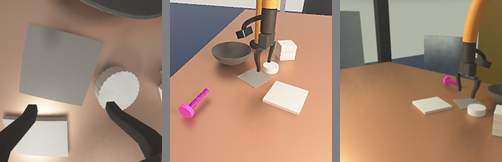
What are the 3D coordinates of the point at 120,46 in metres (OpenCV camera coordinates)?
(0.050, -0.042, 0.137)

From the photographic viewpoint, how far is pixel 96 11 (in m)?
0.12

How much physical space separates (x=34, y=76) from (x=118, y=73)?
0.10 meters

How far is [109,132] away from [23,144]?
164 mm

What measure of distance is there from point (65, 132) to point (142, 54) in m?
0.17

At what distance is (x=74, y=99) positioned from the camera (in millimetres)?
156

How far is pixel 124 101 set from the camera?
0.15m

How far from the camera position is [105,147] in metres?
0.22

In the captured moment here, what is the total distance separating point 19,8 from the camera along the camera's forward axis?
4.01 inches

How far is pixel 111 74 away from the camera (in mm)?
130

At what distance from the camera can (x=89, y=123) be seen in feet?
0.59

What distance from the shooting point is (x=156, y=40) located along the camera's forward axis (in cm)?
14.0

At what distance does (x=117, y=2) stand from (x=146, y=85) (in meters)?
0.13

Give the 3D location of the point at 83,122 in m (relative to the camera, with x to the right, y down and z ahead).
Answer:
(0.006, 0.067, 0.179)

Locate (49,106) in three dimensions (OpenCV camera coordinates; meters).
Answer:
(-0.044, 0.036, 0.158)

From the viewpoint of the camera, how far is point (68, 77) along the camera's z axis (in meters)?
0.14

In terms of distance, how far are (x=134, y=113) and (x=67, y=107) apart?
119 millimetres
